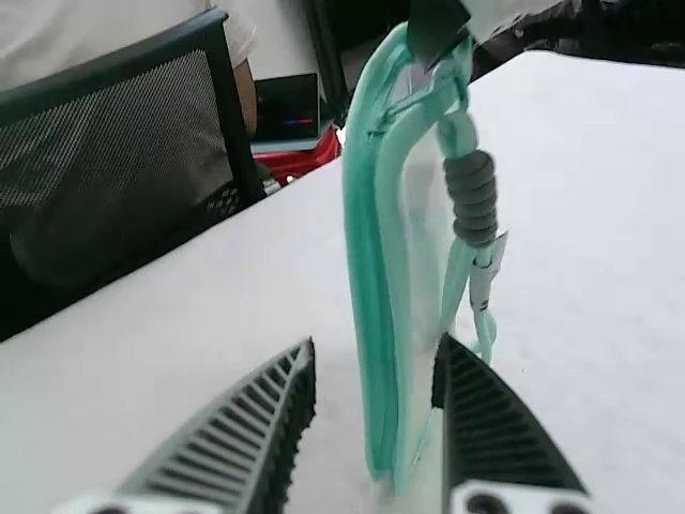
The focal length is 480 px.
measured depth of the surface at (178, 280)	454 mm
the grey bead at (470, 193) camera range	146 mm
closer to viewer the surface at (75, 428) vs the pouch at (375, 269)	the pouch at (375, 269)
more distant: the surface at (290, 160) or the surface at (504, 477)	the surface at (290, 160)
